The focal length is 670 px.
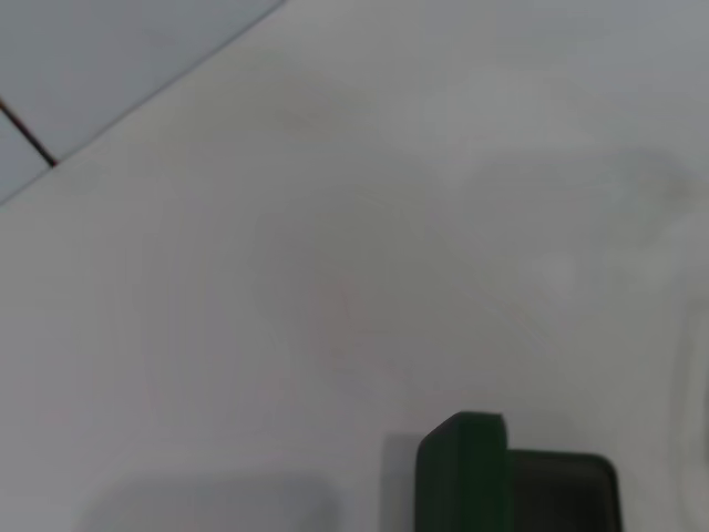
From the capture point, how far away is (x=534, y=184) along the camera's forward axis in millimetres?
359

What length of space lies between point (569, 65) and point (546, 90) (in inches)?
0.97

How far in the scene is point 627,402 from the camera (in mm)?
311

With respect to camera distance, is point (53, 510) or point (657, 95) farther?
point (657, 95)

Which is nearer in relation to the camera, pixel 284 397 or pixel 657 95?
pixel 284 397

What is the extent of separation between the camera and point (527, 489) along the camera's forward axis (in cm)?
29.5

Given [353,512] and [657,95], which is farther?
[657,95]

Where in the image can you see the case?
(465, 471)

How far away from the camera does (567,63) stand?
40.8 cm

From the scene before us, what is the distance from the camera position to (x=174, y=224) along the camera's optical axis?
35.5cm

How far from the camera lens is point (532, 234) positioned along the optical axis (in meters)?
0.347

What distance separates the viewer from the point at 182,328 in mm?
330

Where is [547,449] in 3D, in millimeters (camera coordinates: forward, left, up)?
(302, -89, -80)

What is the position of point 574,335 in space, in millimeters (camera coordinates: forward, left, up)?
(325, -109, -32)

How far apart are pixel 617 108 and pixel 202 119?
0.237m

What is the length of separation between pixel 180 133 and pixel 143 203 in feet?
0.158

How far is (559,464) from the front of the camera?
0.299 meters
